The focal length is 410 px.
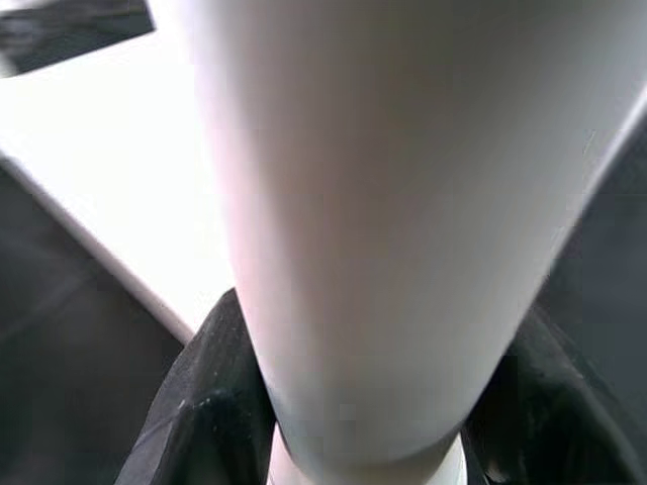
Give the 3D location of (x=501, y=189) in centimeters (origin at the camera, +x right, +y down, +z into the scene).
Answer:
(2.0, -0.6, 4.7)

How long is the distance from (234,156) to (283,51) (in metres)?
0.015

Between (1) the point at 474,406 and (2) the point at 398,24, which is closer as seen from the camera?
(2) the point at 398,24

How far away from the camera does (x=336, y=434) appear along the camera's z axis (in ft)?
0.198

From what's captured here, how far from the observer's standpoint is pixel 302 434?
65 millimetres

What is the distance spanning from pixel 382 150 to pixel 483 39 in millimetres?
14

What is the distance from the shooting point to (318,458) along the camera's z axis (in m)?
0.066

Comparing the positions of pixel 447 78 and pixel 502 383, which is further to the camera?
pixel 502 383

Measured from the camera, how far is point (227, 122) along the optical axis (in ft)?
0.156

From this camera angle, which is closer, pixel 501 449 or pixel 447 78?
pixel 447 78

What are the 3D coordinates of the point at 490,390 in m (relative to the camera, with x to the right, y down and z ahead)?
(0.025, 0.023, 0.062)

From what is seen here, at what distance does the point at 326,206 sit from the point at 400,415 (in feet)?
0.104

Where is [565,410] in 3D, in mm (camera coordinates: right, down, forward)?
(34, 24, 57)

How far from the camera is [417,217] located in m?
0.048

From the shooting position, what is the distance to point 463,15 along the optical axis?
36mm

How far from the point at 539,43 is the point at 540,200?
19 mm

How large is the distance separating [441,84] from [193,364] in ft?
0.166

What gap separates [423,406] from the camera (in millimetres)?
57

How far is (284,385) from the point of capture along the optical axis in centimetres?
6.1

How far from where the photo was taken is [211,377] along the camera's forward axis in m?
0.059

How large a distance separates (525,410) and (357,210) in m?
0.040
